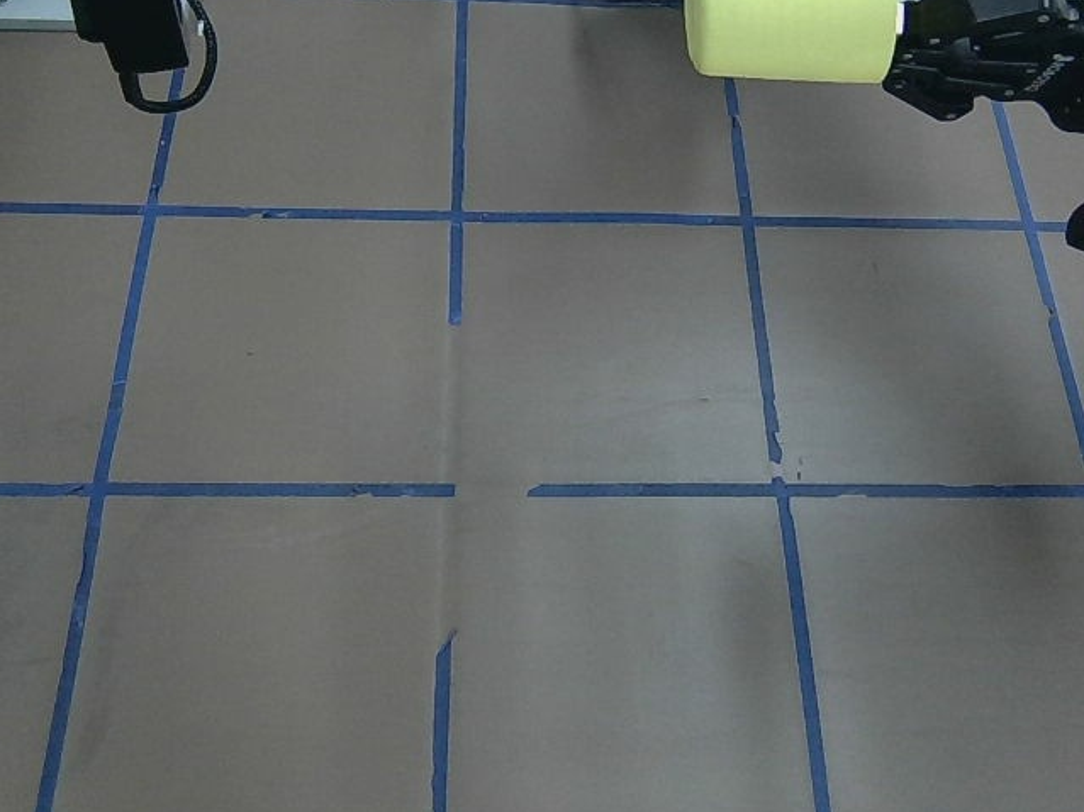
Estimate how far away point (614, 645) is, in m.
0.80
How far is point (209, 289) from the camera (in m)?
0.93
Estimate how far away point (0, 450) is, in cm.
85.1
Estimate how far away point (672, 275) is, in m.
0.95
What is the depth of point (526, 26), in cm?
107.9
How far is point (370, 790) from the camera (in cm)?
74.6
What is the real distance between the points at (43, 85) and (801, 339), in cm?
67.5
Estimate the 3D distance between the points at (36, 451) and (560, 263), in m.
0.41
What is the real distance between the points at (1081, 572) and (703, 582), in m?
0.27
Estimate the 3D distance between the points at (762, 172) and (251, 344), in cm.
44.4
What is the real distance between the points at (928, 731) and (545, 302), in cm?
41.1
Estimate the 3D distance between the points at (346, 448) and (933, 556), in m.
0.43
